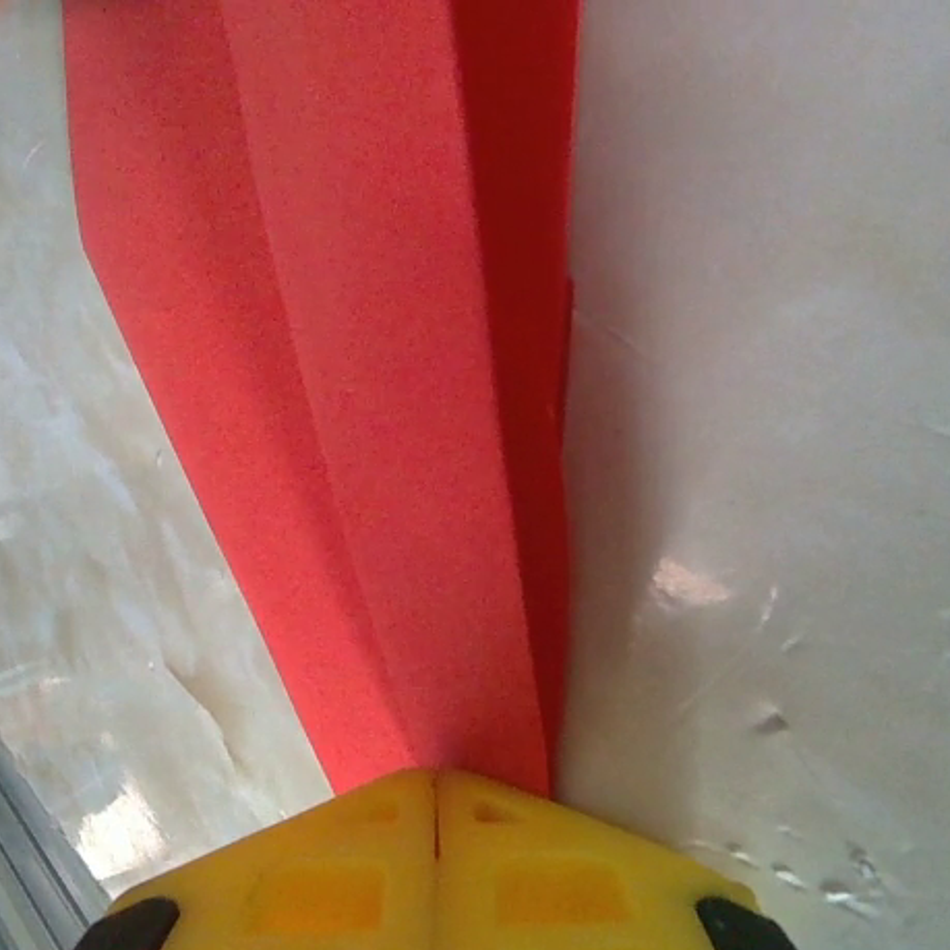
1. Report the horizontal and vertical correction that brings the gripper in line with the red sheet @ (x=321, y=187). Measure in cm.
1.2 centimetres to the left, 6.6 centimetres up
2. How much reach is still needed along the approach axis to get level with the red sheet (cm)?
2.1 centimetres
